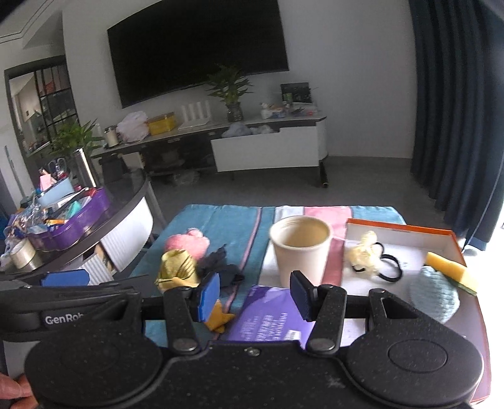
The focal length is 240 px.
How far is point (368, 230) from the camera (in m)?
0.397
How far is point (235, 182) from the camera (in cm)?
158.7
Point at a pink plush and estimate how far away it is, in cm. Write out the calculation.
Location: (193, 242)
Edge pixels: (170, 236), (207, 248)
Size in the image = √((207 - 170)² + (248 - 236)²) = 39 px
Actual size ≈ 7.5 cm
Depth = focal length × actual size / size in the image = 240 × 7.5 / 39 = 46.2 cm
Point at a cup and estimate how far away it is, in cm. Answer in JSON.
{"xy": [300, 239], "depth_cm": 35.5}
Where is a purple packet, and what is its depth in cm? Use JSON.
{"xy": [270, 316], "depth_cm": 24.8}
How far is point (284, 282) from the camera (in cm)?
34.0
